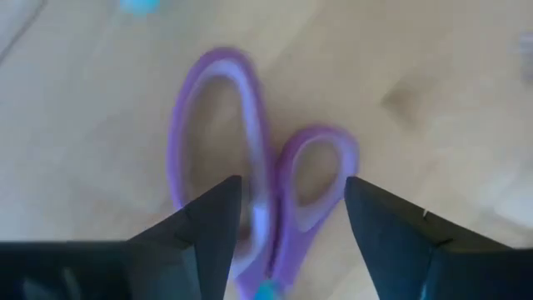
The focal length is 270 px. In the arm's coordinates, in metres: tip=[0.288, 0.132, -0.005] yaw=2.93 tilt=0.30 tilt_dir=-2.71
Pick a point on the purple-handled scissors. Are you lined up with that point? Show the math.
Purple-handled scissors: at (249, 167)
Going straight down, the gripper lands at: (291, 196)
Error right in the picture ≈ -0.017 m
Error up in the picture ≈ 0.013 m
Picture right, in the arm's axes = (cos(yaw), sin(yaw)) = (cos(2.93), sin(2.93)) = (-0.978, 0.210)
Picture up, in the arm's axes = (-sin(yaw), cos(yaw)) = (-0.210, -0.978)
Move = error right × picture right + error up × picture up = -0.017 × (-0.978, 0.210) + 0.013 × (-0.210, -0.978) = (0.014, -0.016) m
Goal = tip + move = (0.288, 0.132) + (0.014, -0.016) = (0.302, 0.116) m
Length of the move = √(0.014² + (-0.016)²) = 0.021 m
Lined up (within 0.02 m)? 0.021 ≥ 0.02, so no
